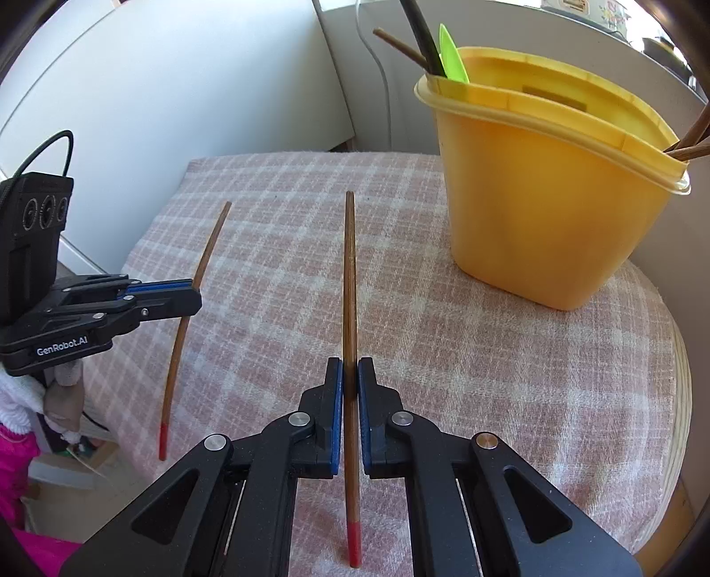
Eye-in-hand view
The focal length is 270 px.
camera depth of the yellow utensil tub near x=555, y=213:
9.1 cm
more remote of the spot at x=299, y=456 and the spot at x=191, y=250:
the spot at x=191, y=250
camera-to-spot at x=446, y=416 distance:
14.5 cm
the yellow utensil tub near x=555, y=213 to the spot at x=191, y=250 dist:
33.3 cm
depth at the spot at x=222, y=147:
40.4 cm
